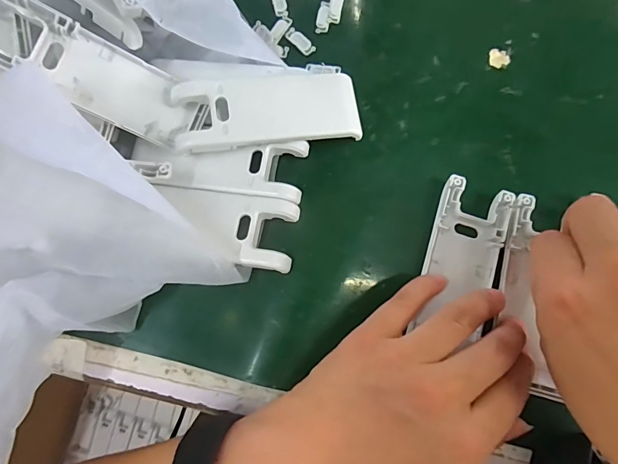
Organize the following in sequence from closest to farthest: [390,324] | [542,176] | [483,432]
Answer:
[483,432] < [390,324] < [542,176]

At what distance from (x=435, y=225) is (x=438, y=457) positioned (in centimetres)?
11.7

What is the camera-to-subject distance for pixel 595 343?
15.9 cm

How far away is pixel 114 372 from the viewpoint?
0.228 meters

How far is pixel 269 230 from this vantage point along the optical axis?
232 millimetres

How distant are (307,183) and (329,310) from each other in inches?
2.86

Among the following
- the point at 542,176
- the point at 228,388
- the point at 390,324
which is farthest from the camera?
the point at 542,176

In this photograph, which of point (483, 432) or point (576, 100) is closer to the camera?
point (483, 432)

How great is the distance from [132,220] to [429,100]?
0.185m

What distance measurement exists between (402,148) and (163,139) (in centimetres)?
13.9

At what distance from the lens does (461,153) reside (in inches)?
9.83

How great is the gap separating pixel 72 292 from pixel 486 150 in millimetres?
241

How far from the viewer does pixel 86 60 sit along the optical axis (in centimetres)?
21.3

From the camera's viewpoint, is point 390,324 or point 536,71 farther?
point 536,71

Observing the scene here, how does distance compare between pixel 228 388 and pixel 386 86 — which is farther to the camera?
pixel 386 86

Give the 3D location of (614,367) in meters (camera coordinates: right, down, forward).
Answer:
(0.115, 0.051, 0.156)

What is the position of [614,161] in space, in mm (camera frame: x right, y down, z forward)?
(185, -43, 249)

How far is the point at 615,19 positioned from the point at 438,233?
0.619 feet

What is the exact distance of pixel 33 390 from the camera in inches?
8.10

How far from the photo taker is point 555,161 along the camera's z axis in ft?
0.823

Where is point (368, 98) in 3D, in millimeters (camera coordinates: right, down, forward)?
(36, -80, 246)

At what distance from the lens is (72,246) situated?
195mm

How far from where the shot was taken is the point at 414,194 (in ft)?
0.787
